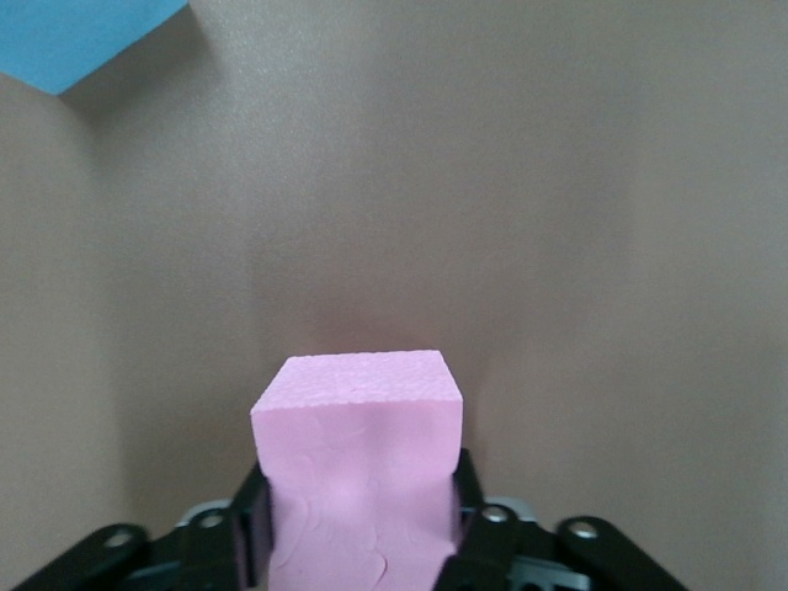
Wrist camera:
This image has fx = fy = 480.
Prompt: To make the blue block at column 56, row 42 bump the pink block at column 357, row 431 by a sideways shove, should the shove go rightward or leftward, as the camera sees it?
a. rightward
b. leftward
Response: a. rightward

Prompt: Starting at the pink block at column 357, row 431 in the picture, which direction, left or right, leads horizontally to the blue block at column 56, row 42?
a. left
b. right
Response: a. left

